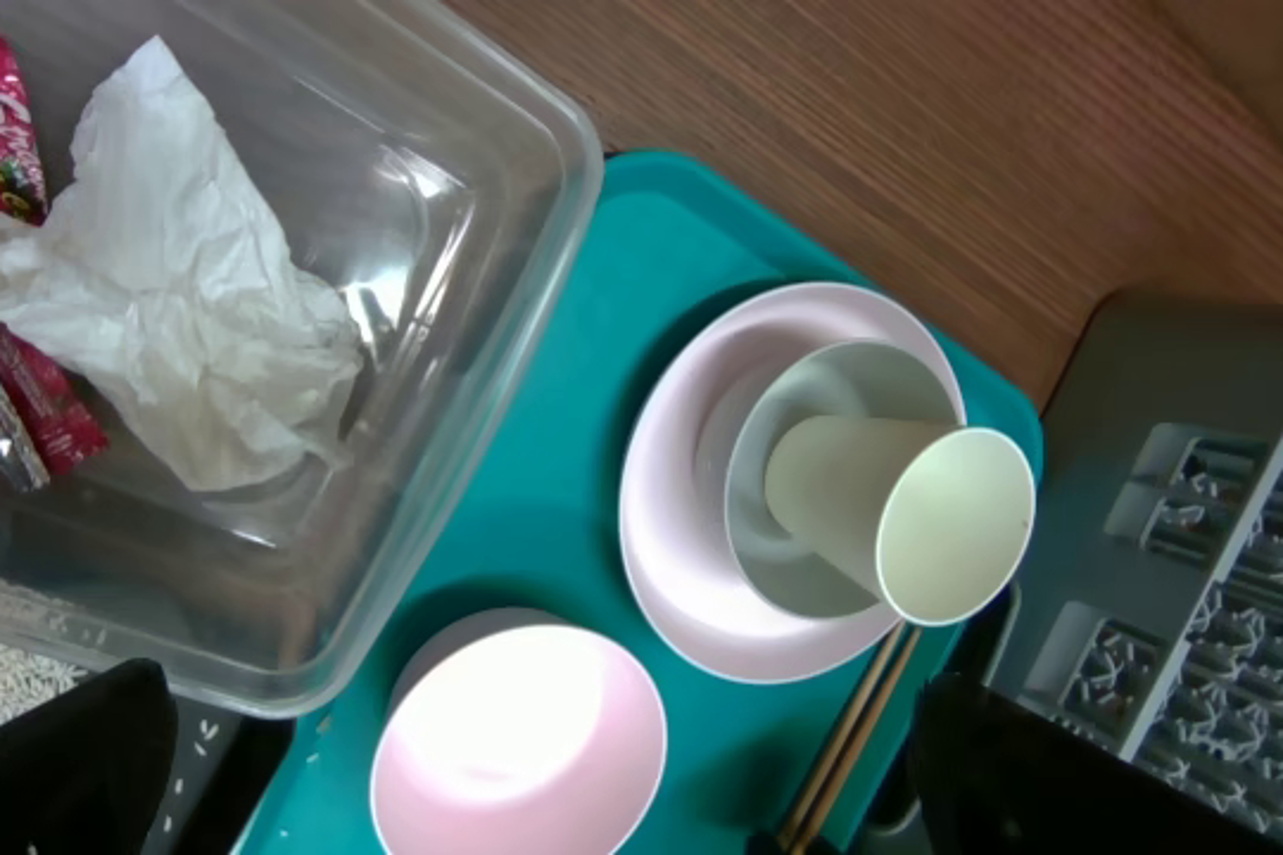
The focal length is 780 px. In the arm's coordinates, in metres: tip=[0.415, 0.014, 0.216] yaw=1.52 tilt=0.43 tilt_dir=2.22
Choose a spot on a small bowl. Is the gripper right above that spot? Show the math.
Small bowl: pixel (521, 756)
Spot straight below the gripper: (356, 417)
Gap right in the picture: about 0.064 m
Gap up in the picture: about -0.153 m
Picture right, in the arm's axes = (cos(yaw), sin(yaw)) = (cos(1.52), sin(1.52)) = (0.051, 0.999)
Picture up, in the arm's axes = (-sin(yaw), cos(yaw)) = (-0.999, 0.051)
Move = gap right * picture right + gap up * picture up = 0.064 * (0.051, 0.999) + (-0.153) * (-0.999, 0.051) = (0.156, 0.056) m
Goal = tip + move = (0.415, 0.014) + (0.156, 0.056) = (0.571, 0.070) m
Length of the move = sqrt(0.156^2 + 0.056^2) = 0.166 m
Lined up (within 0.02 m)? 0.166 >= 0.02, so no
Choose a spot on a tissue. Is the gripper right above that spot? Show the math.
Tissue: pixel (150, 286)
Spot straight below the gripper: (356, 417)
Gap right in the picture: about -0.065 m
Gap up in the picture: about 0.050 m
Picture right, in the arm's axes = (cos(yaw), sin(yaw)) = (cos(1.52), sin(1.52)) = (0.051, 0.999)
Picture up, in the arm's axes = (-sin(yaw), cos(yaw)) = (-0.999, 0.051)
Move = gap right * picture right + gap up * picture up = -0.065 * (0.051, 0.999) + 0.050 * (-0.999, 0.051) = (-0.053, -0.062) m
Goal = tip + move = (0.415, 0.014) + (-0.053, -0.062) = (0.362, -0.048) m
Length of the move = sqrt((-0.053)^2 + (-0.062)^2) = 0.082 m
Lined up (within 0.02 m)? 0.082 >= 0.02, so no
